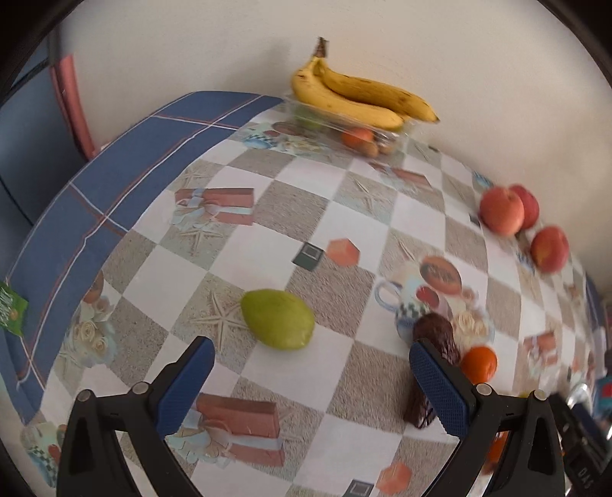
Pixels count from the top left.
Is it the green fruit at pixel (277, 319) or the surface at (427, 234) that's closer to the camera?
The green fruit at pixel (277, 319).
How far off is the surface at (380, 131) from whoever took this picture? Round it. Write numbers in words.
Twenty-three centimetres.
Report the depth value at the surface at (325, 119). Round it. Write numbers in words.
Twenty-five centimetres.
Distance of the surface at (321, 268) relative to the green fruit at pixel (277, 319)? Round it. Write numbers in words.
Seven centimetres.
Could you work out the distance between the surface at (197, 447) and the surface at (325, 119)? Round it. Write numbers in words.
Thirty-five centimetres.
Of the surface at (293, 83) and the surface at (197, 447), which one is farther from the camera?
The surface at (293, 83).
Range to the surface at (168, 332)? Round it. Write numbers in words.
Fifteen centimetres.
